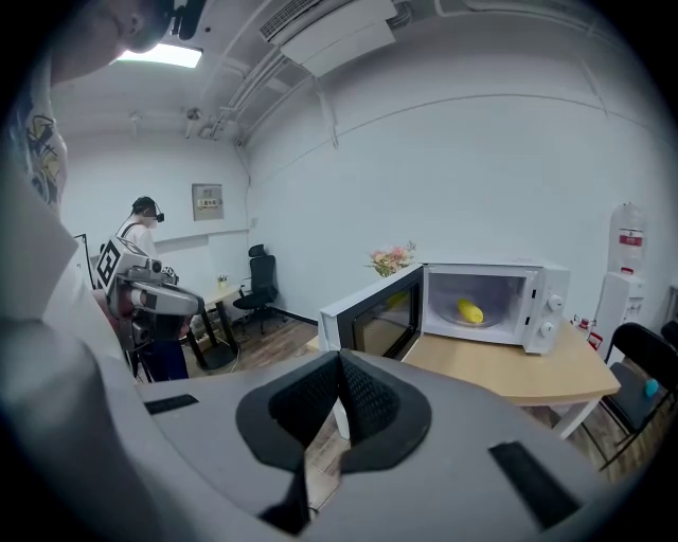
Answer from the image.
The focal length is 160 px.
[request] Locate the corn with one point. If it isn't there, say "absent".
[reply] column 468, row 312
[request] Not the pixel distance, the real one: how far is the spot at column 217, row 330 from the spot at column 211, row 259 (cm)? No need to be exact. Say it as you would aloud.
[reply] one hundred two centimetres
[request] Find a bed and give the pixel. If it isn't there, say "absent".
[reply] absent
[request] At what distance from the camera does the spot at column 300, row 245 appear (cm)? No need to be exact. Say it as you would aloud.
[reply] one hundred eighty-five centimetres
